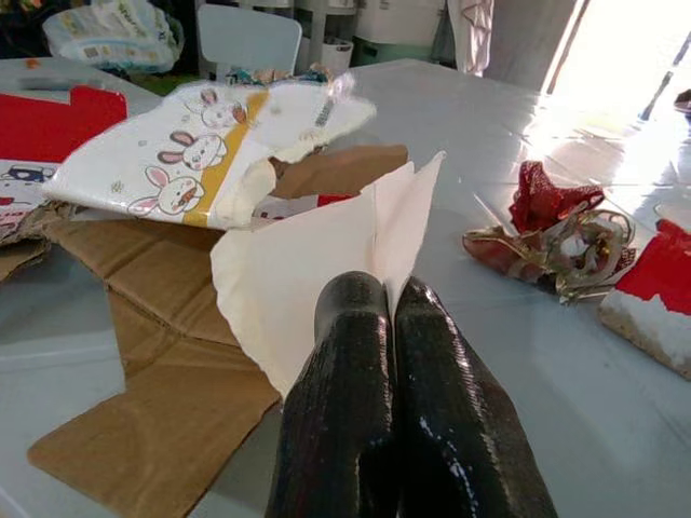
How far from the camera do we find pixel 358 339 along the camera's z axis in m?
0.067

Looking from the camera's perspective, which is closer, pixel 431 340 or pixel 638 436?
pixel 431 340

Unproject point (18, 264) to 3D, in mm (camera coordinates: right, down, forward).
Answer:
(-118, 4, 157)

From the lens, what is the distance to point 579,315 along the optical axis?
0.655 ft

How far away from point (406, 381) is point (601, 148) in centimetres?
49.9

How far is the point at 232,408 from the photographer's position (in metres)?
0.120

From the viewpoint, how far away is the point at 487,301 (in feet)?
0.652

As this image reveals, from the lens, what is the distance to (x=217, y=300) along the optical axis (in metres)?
0.140

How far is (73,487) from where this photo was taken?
97 millimetres

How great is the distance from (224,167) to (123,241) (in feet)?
0.158

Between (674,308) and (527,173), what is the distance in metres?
0.080

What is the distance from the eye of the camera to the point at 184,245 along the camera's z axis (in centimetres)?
17.6

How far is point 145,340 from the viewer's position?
142 millimetres

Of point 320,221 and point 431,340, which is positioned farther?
point 320,221

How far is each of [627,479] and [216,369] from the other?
0.129 meters

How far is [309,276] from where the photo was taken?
12.6cm

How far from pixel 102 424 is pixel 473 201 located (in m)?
0.236

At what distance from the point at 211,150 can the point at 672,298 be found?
0.195 metres

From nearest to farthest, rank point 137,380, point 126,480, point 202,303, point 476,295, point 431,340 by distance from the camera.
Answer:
point 431,340 → point 126,480 → point 137,380 → point 202,303 → point 476,295

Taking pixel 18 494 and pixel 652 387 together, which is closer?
pixel 18 494

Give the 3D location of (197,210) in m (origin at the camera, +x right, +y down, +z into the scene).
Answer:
(-0.053, -0.015, 0.154)

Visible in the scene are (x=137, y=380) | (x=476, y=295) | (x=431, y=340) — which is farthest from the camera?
(x=476, y=295)

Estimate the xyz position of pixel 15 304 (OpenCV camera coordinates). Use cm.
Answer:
(-11.8, 1.8, 15.6)
